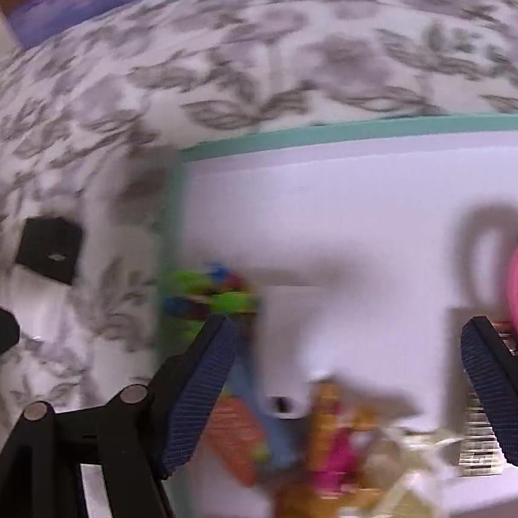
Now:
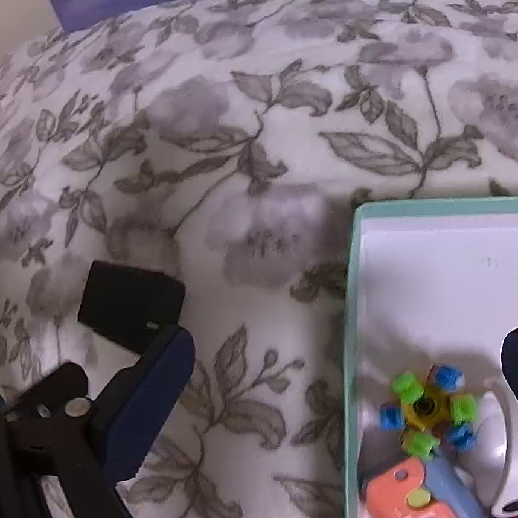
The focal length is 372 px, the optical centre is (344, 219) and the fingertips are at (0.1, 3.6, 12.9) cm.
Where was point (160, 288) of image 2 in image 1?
[63, 228]
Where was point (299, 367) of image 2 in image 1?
[152, 285]
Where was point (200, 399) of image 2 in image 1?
[90, 315]
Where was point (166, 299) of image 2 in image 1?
[69, 236]
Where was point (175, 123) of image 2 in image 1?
[89, 113]
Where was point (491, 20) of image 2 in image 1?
out of view
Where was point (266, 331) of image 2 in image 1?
[134, 258]
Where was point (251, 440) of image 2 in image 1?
[120, 345]
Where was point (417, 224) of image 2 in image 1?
[235, 163]
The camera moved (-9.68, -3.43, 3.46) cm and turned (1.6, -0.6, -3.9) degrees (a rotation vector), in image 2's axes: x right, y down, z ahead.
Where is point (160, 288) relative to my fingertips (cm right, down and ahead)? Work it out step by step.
Match in image 1: (63, 228)
Lens distortion: too large to triangulate
Depth by eye ≈ 16.3 cm
Right of the camera ≈ -8.9 cm
Down from the camera ≈ 3.4 cm
From the fingertips = (right, down, depth) - fingertips = (-8.9, 3.4, 16.3) - (0.1, 3.6, 12.9) = (-9.0, -0.2, 3.4) cm
Would the fingertips close on that exact spot? no
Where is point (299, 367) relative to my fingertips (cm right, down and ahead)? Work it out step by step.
Match in image 1: (152, 285)
Lens distortion: too large to triangulate
Depth by eye ≈ 16.8 cm
Right of the camera ≈ -2.2 cm
Down from the camera ≈ 7.2 cm
From the fingertips = (right, down, depth) - fingertips = (-2.2, 7.2, 16.8) - (0.1, 3.6, 12.9) = (-2.3, 3.6, 3.9) cm
Would the fingertips close on that exact spot? no
